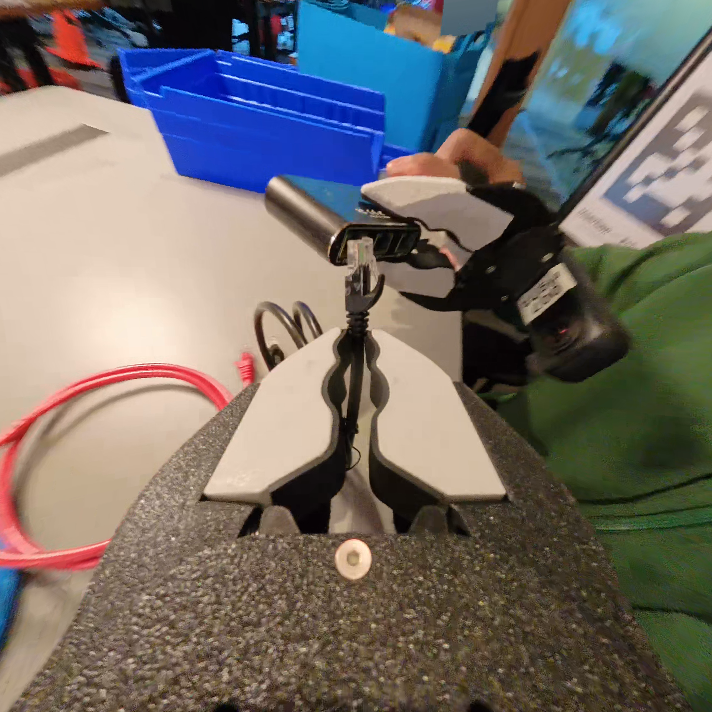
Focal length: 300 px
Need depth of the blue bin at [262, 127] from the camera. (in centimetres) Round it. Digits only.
36
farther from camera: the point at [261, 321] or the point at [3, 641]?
point at [261, 321]
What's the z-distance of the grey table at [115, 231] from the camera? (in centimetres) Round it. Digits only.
34
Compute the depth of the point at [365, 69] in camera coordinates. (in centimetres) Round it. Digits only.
68
